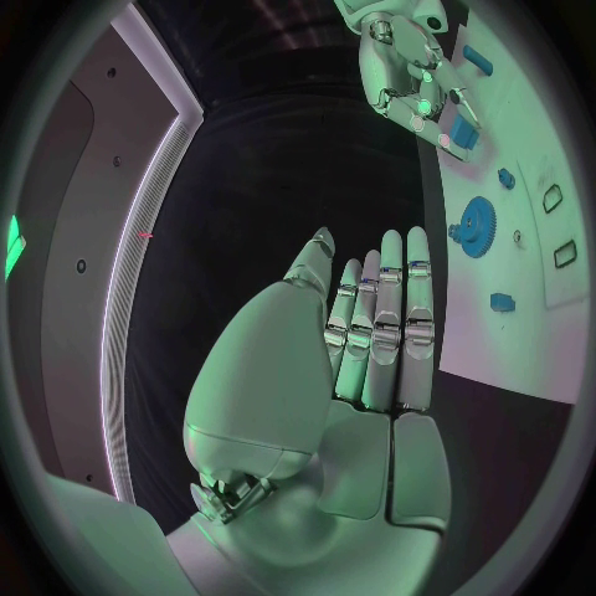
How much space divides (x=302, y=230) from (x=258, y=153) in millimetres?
472

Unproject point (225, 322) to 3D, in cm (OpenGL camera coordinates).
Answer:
(-30.2, -7.5, -63.3)

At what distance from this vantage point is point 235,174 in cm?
74.8

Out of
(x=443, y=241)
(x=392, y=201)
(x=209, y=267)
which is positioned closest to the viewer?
(x=443, y=241)

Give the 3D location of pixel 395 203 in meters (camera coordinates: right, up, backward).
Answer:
(0.367, 0.297, -0.551)

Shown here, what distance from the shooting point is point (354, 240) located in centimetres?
56.9

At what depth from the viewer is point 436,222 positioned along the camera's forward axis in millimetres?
236

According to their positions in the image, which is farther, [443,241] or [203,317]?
[203,317]

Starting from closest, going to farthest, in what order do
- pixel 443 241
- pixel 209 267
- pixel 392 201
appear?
1. pixel 443 241
2. pixel 392 201
3. pixel 209 267

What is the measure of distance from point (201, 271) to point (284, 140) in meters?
0.660

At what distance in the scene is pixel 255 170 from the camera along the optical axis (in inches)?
28.31

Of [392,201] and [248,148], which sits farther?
[248,148]

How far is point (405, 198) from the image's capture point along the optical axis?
1.788 ft

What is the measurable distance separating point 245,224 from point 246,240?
0.219 ft

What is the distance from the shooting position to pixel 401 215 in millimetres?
540

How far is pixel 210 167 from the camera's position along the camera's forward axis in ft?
2.689

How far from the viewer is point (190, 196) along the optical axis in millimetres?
819

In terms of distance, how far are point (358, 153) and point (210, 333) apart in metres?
0.894

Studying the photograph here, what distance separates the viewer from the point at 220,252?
0.688 meters

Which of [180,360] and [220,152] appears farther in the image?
[220,152]

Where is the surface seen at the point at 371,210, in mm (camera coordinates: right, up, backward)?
(268, 267, -569)

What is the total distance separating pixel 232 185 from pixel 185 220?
335 mm

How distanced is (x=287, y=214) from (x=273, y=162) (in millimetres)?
273
